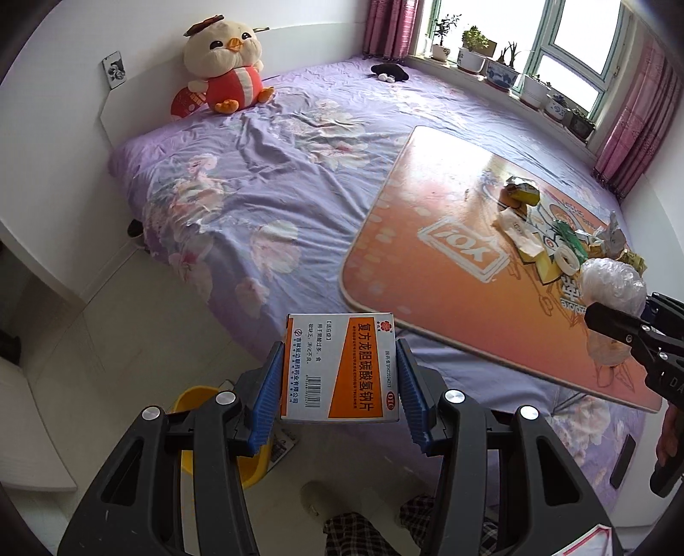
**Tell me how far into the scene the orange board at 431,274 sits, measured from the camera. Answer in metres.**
~0.211 metres

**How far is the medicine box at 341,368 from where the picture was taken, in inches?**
~4.2 inches

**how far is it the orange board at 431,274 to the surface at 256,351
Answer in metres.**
~0.378 metres

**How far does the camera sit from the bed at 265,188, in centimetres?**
~60.4 centimetres

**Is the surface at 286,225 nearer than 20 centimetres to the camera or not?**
No

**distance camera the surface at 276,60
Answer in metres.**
~1.008 metres

